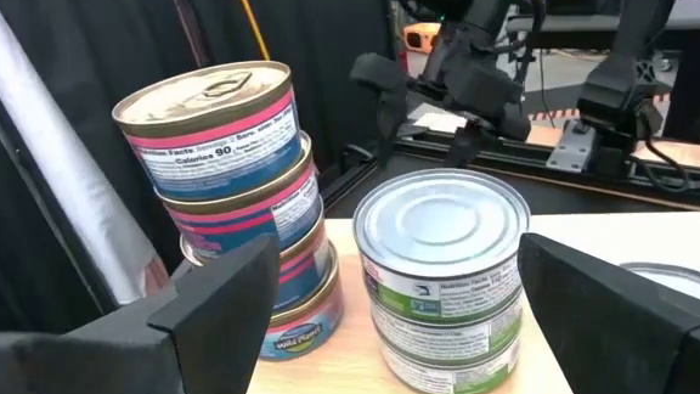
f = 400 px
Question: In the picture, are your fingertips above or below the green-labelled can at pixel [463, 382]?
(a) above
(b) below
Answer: a

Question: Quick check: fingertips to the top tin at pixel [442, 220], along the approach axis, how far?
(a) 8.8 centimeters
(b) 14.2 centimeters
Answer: a

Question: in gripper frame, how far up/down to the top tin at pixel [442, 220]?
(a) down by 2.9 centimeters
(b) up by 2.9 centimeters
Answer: a

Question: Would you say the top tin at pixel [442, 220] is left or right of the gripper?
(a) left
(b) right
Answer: b

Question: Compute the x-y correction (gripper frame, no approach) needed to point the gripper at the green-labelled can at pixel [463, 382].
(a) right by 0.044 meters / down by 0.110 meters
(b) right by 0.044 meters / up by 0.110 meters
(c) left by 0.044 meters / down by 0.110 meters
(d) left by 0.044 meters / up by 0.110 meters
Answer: a

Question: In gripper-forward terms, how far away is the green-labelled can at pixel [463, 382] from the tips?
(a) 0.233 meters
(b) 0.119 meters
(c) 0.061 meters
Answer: c

